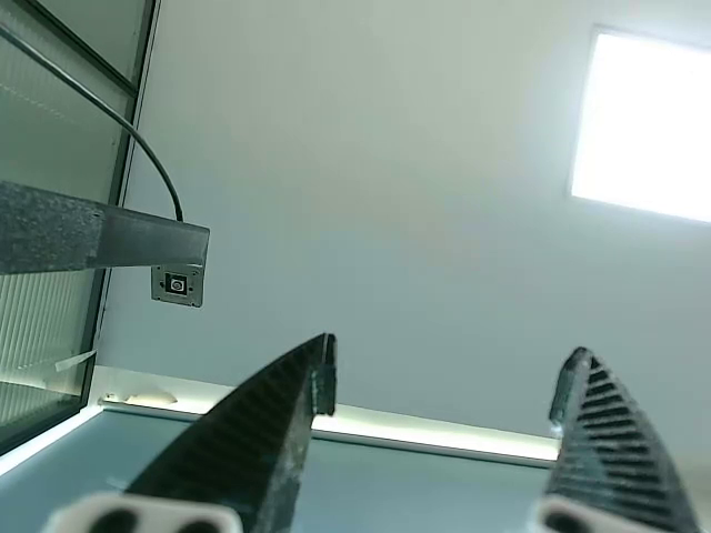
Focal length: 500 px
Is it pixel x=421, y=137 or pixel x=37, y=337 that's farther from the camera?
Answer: pixel x=421, y=137
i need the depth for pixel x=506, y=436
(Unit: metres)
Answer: 2.4 m
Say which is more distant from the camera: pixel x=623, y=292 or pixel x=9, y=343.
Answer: pixel x=623, y=292
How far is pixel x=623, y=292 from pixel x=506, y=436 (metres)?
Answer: 0.9 m
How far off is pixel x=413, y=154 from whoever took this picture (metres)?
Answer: 2.3 m
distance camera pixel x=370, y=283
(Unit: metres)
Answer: 2.3 m
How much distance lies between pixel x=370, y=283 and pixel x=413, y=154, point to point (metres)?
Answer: 0.6 m
